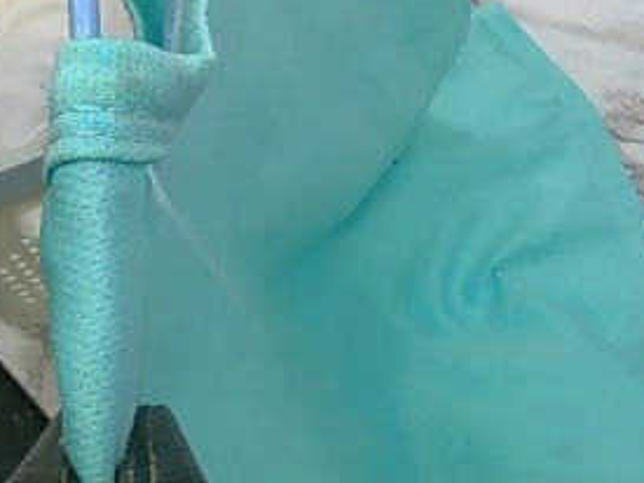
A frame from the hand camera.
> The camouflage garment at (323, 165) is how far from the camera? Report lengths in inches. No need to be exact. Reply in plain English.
This photo doesn't show any camouflage garment.
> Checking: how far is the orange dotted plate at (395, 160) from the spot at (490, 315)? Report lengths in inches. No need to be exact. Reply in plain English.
No orange dotted plate in view, so I can't say.
